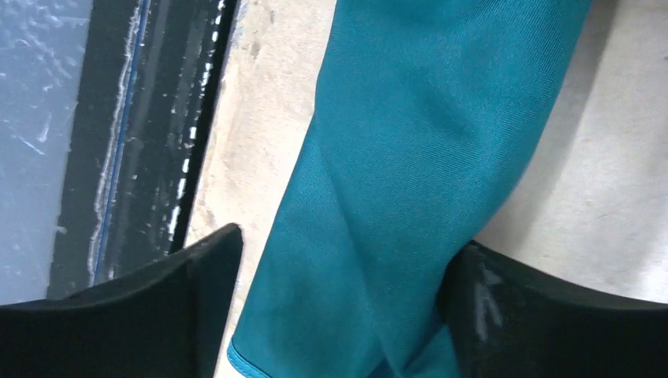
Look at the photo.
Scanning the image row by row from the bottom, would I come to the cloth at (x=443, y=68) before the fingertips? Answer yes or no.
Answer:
no
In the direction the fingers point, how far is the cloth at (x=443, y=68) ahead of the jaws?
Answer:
approx. 2.6 cm
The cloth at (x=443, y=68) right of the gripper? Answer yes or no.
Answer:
yes
